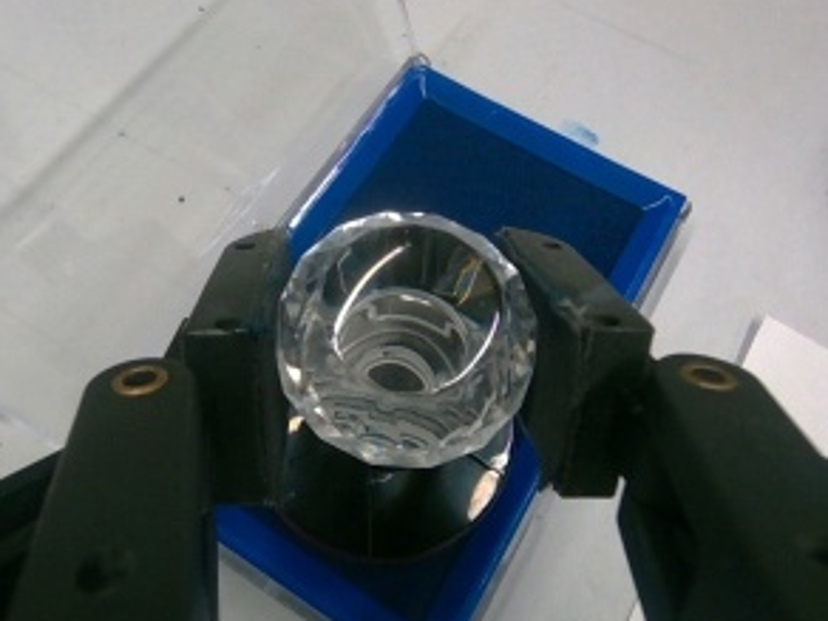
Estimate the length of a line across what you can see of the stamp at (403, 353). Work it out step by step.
True size ≈ 4.0 cm
Edge pixels: (394, 467), (416, 213)
Size in the image = sqrt((416 - 394)^2 + (467 - 213)^2) = 255 px
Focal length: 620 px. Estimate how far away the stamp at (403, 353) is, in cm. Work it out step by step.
Distance = focal length * true size / size in the image = 620 * 4.0 / 255 = 9.7 cm
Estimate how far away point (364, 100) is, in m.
0.189
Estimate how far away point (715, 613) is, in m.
0.060
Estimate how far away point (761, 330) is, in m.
0.163
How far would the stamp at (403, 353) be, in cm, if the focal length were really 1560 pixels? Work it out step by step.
Distance = focal length * true size / size in the image = 1560 * 4.0 / 255 = 24.5 cm
